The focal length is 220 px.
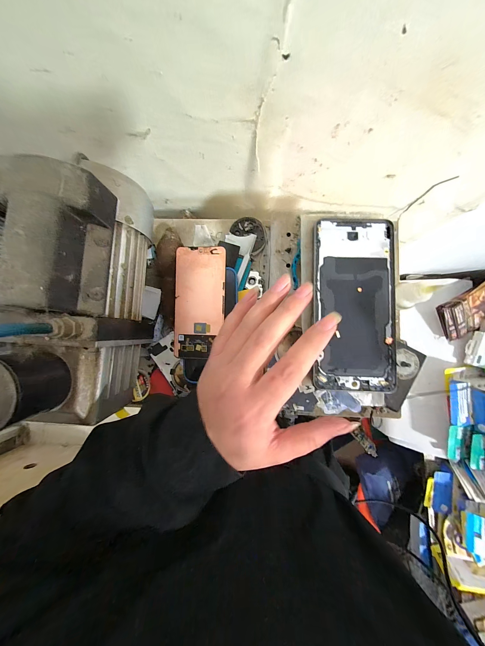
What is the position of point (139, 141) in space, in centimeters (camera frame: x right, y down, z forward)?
(-13.6, -24.0, 28.8)

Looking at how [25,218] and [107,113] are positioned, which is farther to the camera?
[107,113]

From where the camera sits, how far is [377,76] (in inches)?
8.36

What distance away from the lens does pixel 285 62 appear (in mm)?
204

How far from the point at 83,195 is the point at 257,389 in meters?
0.223

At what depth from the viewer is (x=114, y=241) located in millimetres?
241

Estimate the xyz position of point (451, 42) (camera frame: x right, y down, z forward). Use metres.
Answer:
(0.181, -0.242, 0.189)

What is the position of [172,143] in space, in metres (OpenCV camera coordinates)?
(-0.093, -0.241, 0.293)

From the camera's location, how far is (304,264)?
0.216 m

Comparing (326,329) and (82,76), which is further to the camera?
(82,76)

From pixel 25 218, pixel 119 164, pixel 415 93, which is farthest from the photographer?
pixel 119 164

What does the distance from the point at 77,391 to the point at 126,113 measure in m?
0.313

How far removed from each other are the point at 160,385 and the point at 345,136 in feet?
1.379

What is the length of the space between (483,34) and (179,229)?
36.5 cm

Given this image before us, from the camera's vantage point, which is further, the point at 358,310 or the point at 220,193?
the point at 220,193

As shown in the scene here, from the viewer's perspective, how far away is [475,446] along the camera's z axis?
643 mm

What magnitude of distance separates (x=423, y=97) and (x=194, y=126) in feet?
0.826

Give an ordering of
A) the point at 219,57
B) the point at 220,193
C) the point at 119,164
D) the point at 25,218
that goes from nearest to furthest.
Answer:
1. the point at 25,218
2. the point at 219,57
3. the point at 119,164
4. the point at 220,193

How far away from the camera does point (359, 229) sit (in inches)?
8.27

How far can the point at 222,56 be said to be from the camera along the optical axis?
0.667ft

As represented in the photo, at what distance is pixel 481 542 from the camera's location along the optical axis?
0.596 m

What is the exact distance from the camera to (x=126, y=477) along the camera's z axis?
0.220 meters

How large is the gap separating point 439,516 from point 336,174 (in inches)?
41.55
